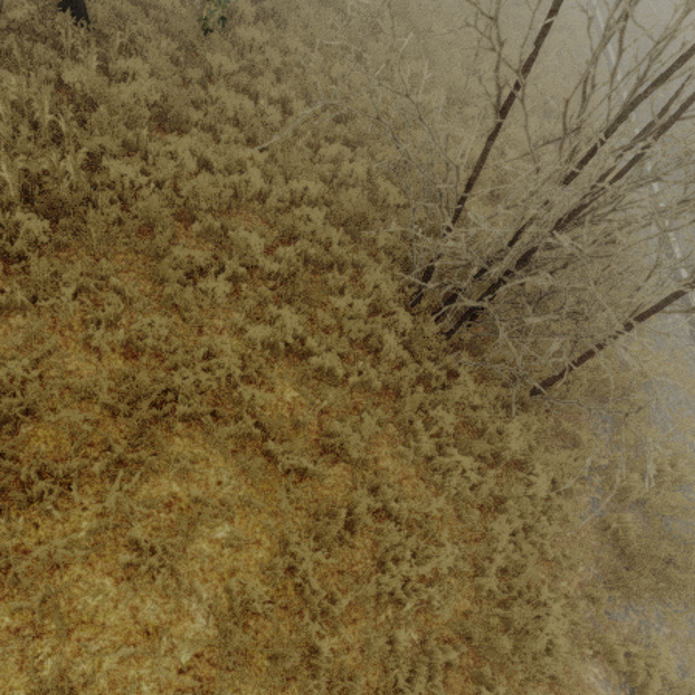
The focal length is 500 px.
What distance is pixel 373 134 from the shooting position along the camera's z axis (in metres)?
9.99

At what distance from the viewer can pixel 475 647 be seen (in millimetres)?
5824

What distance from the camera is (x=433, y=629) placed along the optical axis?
564cm

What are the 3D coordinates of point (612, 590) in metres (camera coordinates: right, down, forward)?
(3.56, 3.32, 6.87)

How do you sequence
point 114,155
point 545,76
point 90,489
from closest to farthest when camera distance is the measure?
point 90,489
point 114,155
point 545,76

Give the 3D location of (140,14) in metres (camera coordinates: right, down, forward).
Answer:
(-3.89, -6.16, 9.30)

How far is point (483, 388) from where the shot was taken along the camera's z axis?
783cm

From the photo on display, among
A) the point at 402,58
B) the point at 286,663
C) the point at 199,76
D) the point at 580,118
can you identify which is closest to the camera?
the point at 286,663

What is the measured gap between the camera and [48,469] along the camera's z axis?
4763 millimetres

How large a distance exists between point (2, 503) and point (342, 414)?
4.08 metres

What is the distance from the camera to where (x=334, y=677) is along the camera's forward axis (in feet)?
16.7

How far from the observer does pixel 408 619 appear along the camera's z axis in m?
5.57

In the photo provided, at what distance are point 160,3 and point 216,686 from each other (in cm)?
1156

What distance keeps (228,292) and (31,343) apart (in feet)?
8.13

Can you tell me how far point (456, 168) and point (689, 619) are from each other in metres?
6.98

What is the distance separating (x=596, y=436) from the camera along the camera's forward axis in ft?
20.2

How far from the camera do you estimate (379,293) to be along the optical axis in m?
7.77

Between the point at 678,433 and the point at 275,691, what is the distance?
8.24 m

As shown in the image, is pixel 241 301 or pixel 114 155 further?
pixel 114 155

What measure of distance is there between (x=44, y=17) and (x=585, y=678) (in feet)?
40.5

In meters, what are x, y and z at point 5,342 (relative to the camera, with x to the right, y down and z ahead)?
(-3.96, -0.06, 5.43)

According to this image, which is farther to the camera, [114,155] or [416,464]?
[114,155]
